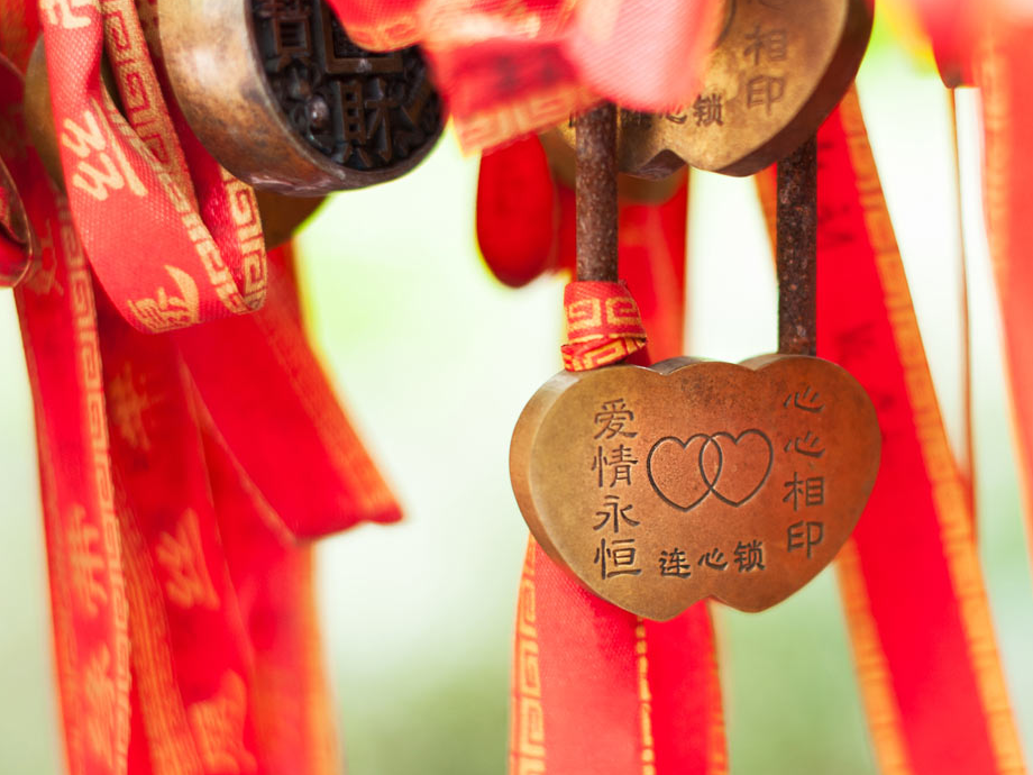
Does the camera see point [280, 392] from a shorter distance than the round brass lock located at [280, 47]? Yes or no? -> No
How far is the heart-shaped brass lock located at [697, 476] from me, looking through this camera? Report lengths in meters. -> Roughly 0.350 meters from the viewpoint.
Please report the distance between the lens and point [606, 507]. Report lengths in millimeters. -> Point [606, 507] sits about 347 millimeters away.
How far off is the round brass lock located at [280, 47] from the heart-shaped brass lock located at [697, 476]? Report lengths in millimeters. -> My estimate is 95 millimeters.
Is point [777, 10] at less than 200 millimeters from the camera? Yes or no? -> No
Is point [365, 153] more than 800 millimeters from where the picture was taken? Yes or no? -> No
